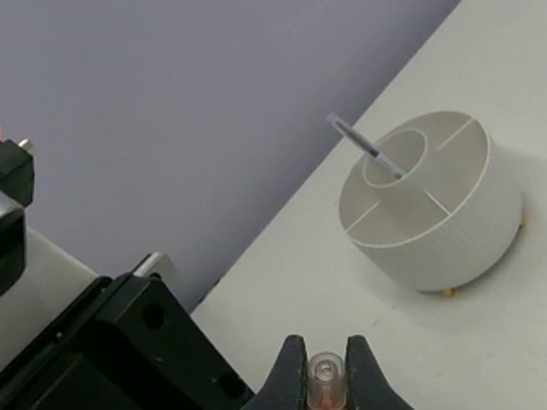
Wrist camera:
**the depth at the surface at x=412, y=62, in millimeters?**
832 mm

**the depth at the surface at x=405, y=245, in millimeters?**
498 mm

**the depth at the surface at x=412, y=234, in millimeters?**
540 mm

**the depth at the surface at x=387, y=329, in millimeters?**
581 mm

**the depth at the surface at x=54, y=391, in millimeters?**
169 mm

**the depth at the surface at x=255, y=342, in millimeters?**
694 mm

